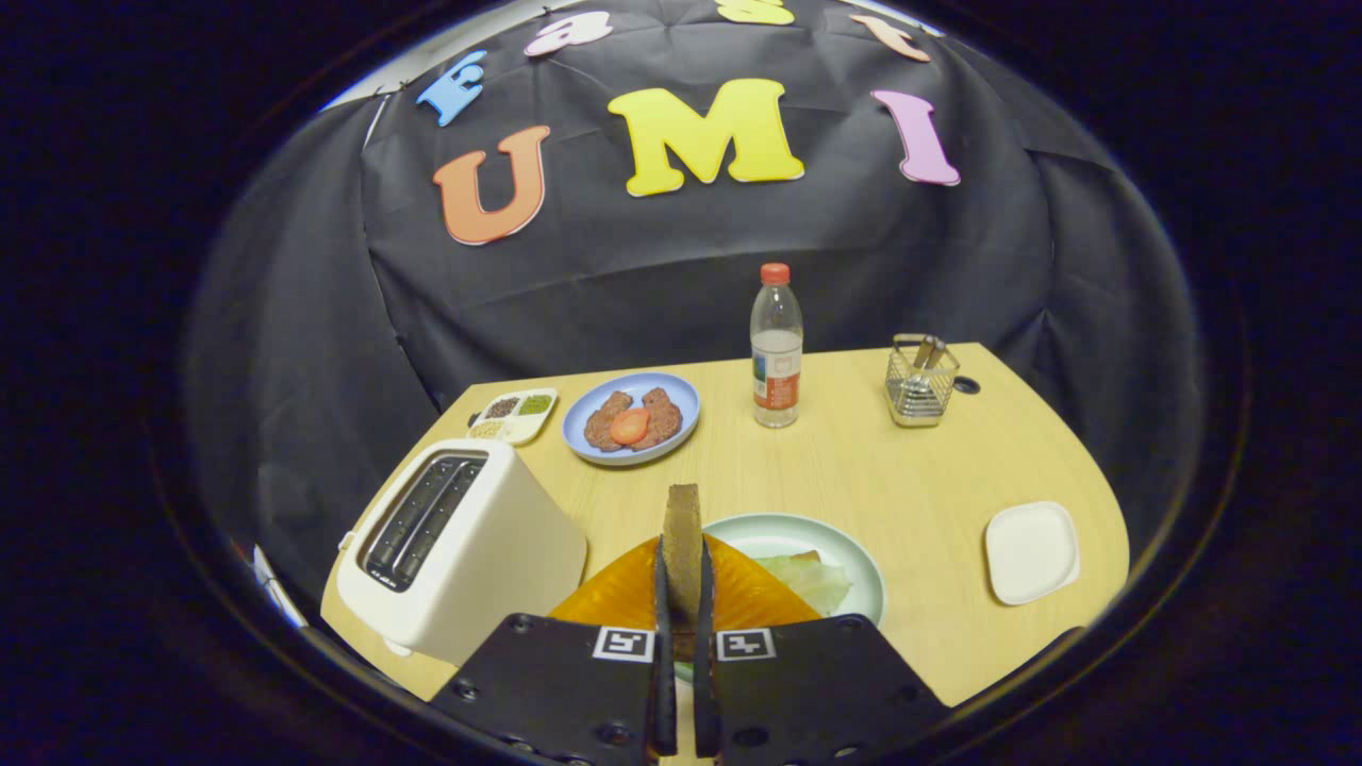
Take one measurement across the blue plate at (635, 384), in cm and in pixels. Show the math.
Physical span: about 21.1 cm
Opposite edges: (566, 441), (698, 397)
Span in the image = sqrt((698 - 566)^2 + (441 - 397)^2) = 139 px
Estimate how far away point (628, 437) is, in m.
0.452
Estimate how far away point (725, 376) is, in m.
0.595
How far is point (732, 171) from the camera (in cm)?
54.8
